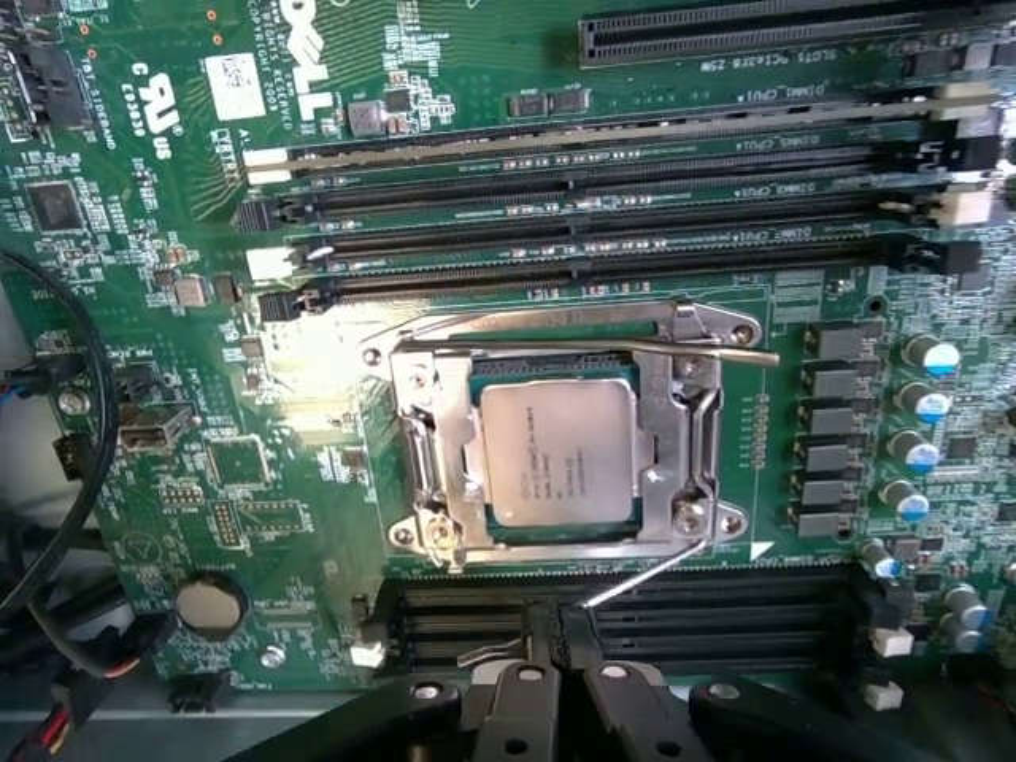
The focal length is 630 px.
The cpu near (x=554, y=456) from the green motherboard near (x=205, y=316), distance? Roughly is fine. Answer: 4 inches
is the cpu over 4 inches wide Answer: no
